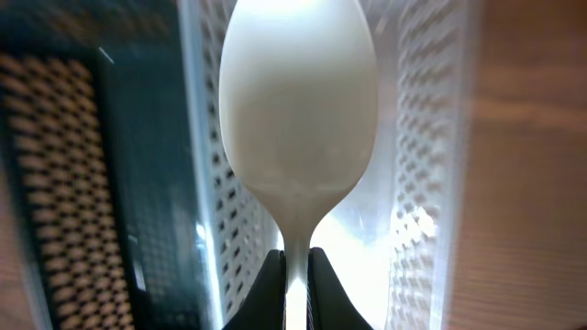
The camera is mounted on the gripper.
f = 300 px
From the look of it, the point at [185, 83] is 22.3 centimetres from the camera.
From where the picture was taken, the point at [396, 315] is about 25.0 centimetres away.
The real-world distance between the point at [110, 43] and the point at [245, 214] is approximately 16.2 centimetres.
From where the picture was taken, the point at [245, 214] is about 21.4 centimetres away.
